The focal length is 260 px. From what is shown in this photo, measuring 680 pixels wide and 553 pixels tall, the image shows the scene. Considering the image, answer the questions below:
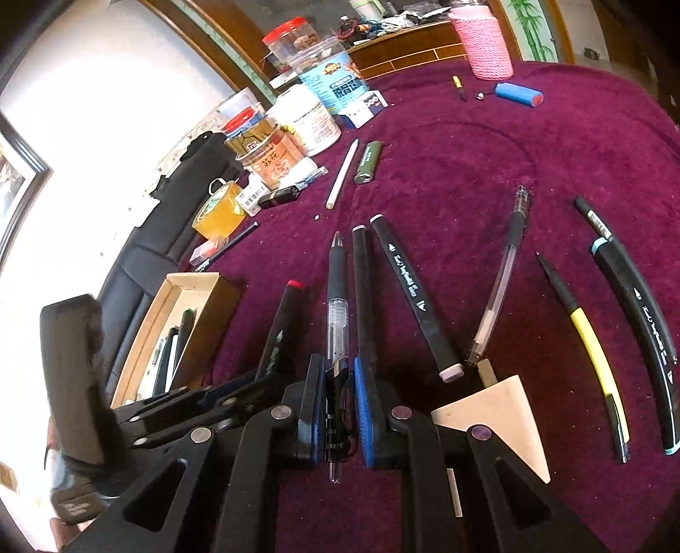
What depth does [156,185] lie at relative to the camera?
115.5cm

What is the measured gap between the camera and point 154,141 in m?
1.09

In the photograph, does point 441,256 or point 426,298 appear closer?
point 426,298

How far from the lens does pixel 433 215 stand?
198mm

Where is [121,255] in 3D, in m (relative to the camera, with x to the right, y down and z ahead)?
(-1.065, -0.188, 0.966)

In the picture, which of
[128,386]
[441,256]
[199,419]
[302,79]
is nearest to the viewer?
[199,419]

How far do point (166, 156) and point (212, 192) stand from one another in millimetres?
676

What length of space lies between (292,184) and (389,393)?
0.32 meters

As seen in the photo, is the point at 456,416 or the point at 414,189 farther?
the point at 414,189

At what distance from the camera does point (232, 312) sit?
0.28m

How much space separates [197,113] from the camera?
1234mm

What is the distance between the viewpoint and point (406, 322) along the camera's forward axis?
16.5 centimetres

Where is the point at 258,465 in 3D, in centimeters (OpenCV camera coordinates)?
(-2.0, 4.5, 5.5)

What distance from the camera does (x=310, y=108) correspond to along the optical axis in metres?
0.33

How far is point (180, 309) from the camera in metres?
0.36

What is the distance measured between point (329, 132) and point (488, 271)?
34.1 cm

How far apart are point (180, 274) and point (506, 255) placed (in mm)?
388

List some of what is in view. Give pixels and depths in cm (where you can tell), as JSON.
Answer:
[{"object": "teal-capped marker", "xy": [638, 306]}, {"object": "clear pen", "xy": [506, 272]}, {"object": "pink cup", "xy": [485, 43]}, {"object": "yellow pen", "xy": [591, 345]}, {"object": "blue cylinder", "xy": [519, 94]}, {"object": "white wedge", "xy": [502, 409], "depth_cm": 8.8}]
